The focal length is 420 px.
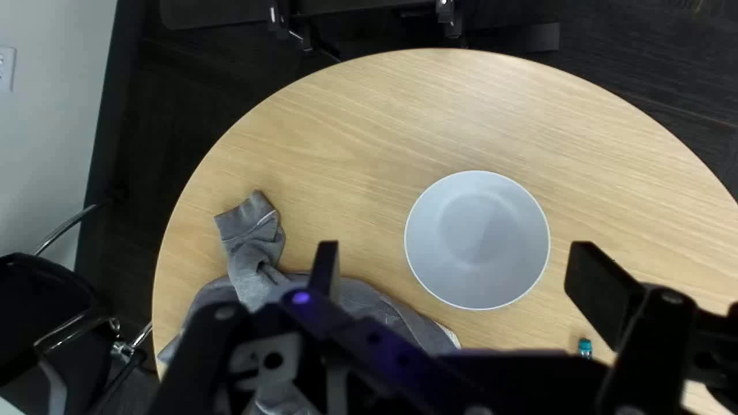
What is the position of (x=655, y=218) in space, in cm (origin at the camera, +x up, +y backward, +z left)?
(-1.1, -51.1, -34.2)

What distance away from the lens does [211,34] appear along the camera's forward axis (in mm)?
1304

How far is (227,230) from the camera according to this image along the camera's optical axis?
24.63 inches

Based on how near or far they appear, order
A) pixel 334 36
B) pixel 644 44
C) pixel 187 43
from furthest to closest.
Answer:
1. pixel 187 43
2. pixel 334 36
3. pixel 644 44

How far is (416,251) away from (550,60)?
2.682 feet

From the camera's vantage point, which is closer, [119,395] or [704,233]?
[704,233]

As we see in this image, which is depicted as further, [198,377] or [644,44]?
[644,44]

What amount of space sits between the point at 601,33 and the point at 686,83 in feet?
0.787

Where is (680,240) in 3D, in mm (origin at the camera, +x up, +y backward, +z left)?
(-37, -508, -369)

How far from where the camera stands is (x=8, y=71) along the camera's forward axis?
106.3 centimetres

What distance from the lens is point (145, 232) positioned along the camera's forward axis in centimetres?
147.3

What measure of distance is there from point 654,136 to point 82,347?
125.3 centimetres

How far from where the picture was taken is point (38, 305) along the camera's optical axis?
1009 mm

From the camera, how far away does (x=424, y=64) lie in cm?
54.9

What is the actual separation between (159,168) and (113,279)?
0.471 meters

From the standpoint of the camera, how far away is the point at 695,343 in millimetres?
99

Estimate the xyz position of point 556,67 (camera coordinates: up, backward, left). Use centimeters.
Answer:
(36.8, -109.8, -47.6)

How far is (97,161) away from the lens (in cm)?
139.8

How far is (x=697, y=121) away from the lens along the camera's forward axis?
1.047m

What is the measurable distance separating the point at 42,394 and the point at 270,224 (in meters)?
0.872

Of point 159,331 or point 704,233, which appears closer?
point 704,233

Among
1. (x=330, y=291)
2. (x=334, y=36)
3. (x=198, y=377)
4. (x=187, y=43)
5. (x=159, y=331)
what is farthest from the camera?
(x=187, y=43)

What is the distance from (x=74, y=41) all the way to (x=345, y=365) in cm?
147.4
